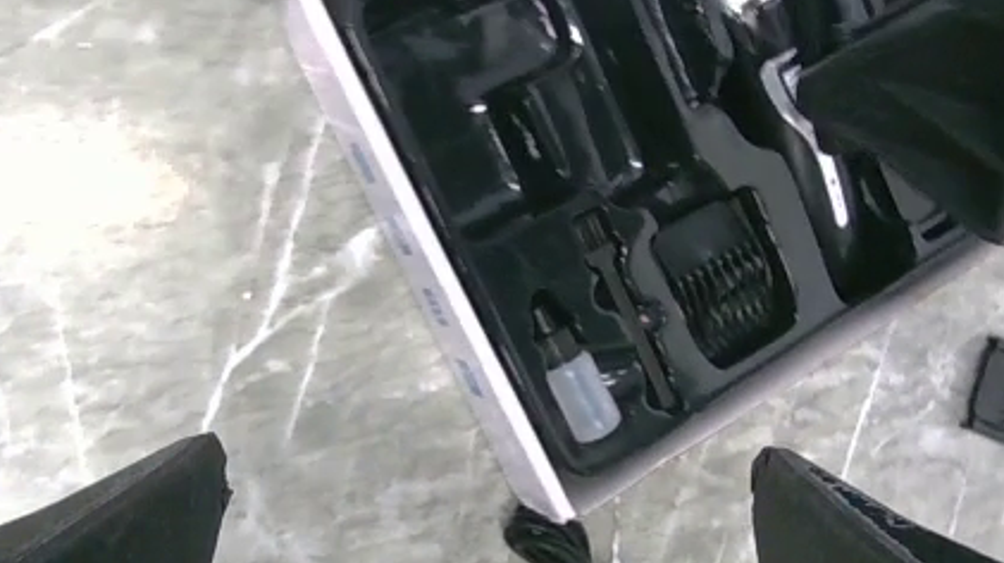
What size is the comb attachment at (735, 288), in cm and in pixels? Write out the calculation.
True size ≈ 6.1 cm
Opposite edges: (697, 208), (762, 346)
Apparent size = √((762 − 697)² + (346 − 208)²) = 153 px
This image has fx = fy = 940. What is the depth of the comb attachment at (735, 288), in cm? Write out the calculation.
Distance = focal length × true size ÷ apparent size = 940 × 6.1 ÷ 153 = 37.5 cm
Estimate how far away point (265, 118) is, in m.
0.35
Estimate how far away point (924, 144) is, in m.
0.25
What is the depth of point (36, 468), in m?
0.33
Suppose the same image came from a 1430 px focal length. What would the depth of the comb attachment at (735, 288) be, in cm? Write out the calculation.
Distance = focal length × true size ÷ apparent size = 1430 × 6.1 ÷ 153 = 57.0 cm
